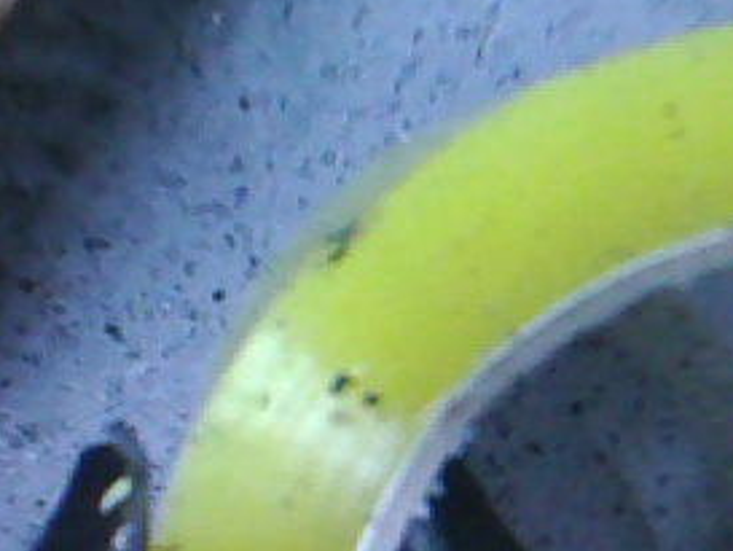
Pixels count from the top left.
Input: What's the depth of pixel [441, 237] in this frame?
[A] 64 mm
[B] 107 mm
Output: [B] 107 mm
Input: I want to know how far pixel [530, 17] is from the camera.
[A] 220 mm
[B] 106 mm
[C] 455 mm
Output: [A] 220 mm
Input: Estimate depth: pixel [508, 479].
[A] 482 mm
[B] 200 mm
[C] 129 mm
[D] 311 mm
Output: [B] 200 mm
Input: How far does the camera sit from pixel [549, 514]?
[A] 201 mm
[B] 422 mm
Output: [A] 201 mm
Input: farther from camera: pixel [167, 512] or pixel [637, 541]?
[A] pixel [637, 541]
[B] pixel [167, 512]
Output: [A] pixel [637, 541]
